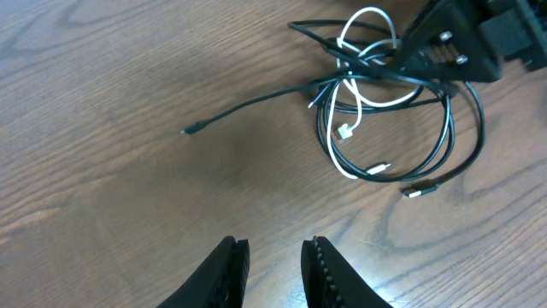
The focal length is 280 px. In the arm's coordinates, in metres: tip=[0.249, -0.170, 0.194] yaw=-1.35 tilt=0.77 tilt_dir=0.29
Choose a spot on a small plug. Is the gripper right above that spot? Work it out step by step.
Small plug: at (420, 188)
Going straight down, the gripper lands at: (285, 246)
Offset right in the picture: about 0.145 m
Offset up in the picture: about 0.060 m
Picture right, in the arm's axes = (cos(yaw), sin(yaw)) = (cos(-1.35), sin(-1.35)) = (0.219, -0.976)
Picture up, in the arm's axes = (-sin(yaw), cos(yaw)) = (0.976, 0.219)
Move = offset right * picture right + offset up * picture up = 0.145 * (0.219, -0.976) + 0.060 * (0.976, 0.219) = (0.090, -0.128) m
New position = tip + move = (0.249, -0.170) + (0.090, -0.128) = (0.339, -0.298) m
Length of the move = sqrt(0.090^2 + (-0.128)^2) = 0.156 m
Lined up (within 0.02 m)? 0.156 >= 0.02, so no
